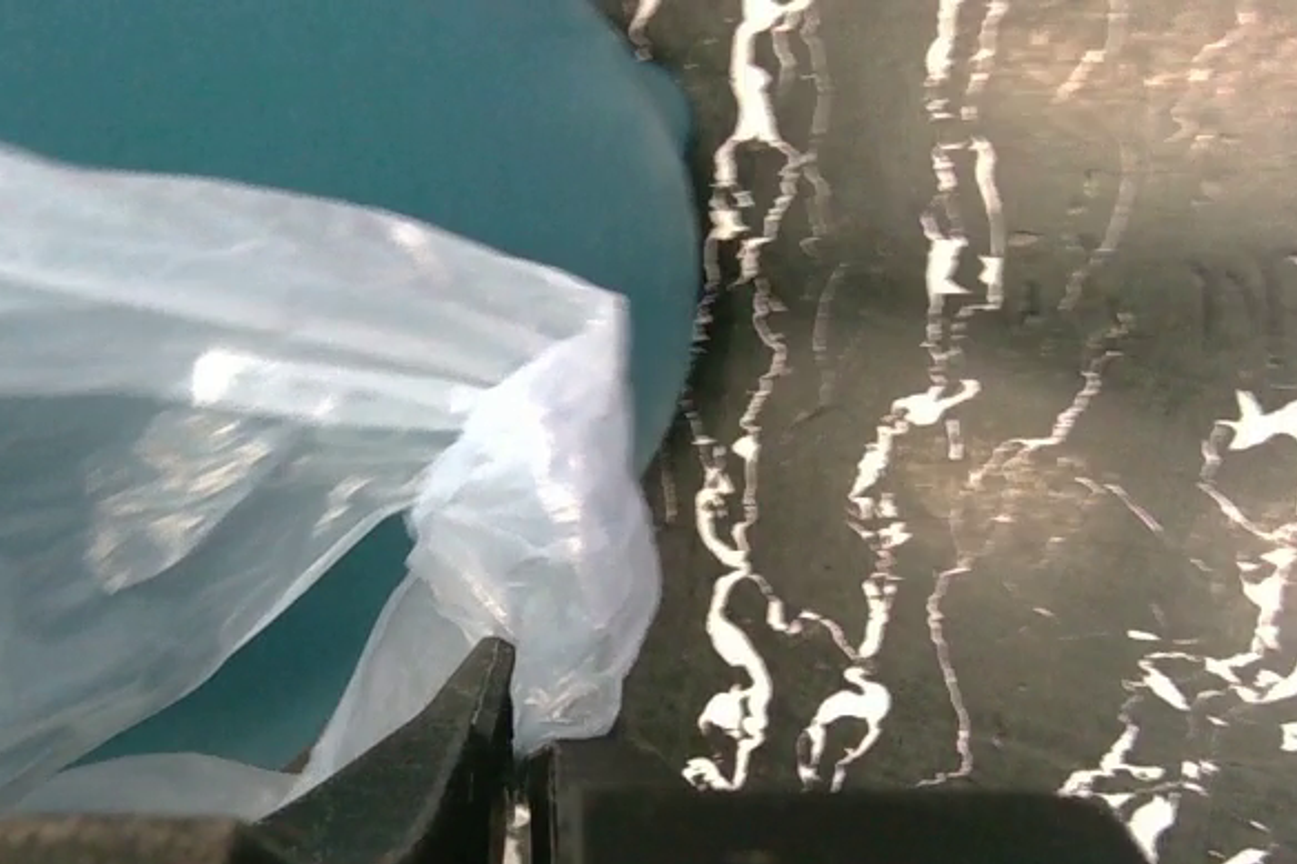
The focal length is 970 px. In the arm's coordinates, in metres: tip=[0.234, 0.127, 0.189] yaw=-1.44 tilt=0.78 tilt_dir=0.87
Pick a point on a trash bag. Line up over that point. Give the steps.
Trash bag: at (41, 398)
Where the gripper would land: (859, 444)
Error right in the image ≈ -0.066 m
Error up in the image ≈ 0.039 m
Image right, in the arm's axes = (cos(yaw), sin(yaw)) = (cos(-1.44), sin(-1.44)) = (0.130, -0.991)
Image up, in the arm's axes = (-sin(yaw), cos(yaw)) = (0.991, 0.130)
Move = error right × image right + error up × image up = -0.066 × (0.130, -0.991) + 0.039 × (0.991, 0.130) = (0.030, 0.070) m
New position = tip + move = (0.234, 0.127) + (0.030, 0.070) = (0.264, 0.197) m
Distance to move = √(0.030² + 0.070²) = 0.076 m
Lined up to begin with (within 0.02 m)? 0.076 ≥ 0.02, so no
